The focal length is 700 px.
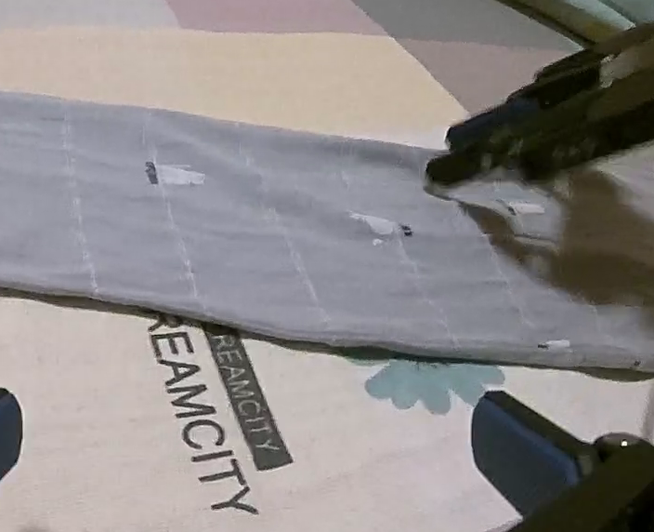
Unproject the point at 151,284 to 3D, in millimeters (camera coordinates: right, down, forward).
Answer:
(-66, 7, 257)

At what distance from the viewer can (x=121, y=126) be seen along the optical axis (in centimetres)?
33.5

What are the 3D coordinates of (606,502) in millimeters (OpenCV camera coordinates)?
(36, 30, 80)

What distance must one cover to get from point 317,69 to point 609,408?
11.08 inches

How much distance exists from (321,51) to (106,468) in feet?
1.134

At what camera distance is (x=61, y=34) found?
0.391 m

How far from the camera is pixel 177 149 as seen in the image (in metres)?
0.334

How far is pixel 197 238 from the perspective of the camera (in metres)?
0.288

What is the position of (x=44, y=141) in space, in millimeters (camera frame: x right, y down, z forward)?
(-133, -59, 307)

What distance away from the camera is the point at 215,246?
0.287 meters

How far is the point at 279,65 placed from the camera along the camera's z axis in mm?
433

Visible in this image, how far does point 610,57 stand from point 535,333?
0.496 ft

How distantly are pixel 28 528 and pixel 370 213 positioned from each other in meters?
0.220

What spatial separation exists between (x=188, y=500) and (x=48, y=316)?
8.7 centimetres

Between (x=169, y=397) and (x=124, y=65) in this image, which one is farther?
(x=124, y=65)

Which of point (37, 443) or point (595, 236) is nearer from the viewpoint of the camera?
point (37, 443)

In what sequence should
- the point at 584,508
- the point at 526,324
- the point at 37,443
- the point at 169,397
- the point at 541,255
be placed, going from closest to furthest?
the point at 584,508, the point at 37,443, the point at 169,397, the point at 526,324, the point at 541,255

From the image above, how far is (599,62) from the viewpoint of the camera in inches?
13.31

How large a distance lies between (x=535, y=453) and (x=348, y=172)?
26.2 centimetres

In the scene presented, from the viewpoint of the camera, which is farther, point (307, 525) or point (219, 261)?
point (219, 261)

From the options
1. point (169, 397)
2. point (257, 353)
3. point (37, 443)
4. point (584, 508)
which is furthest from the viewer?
point (257, 353)

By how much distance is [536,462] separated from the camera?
0.113 m

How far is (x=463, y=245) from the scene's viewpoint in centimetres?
34.0
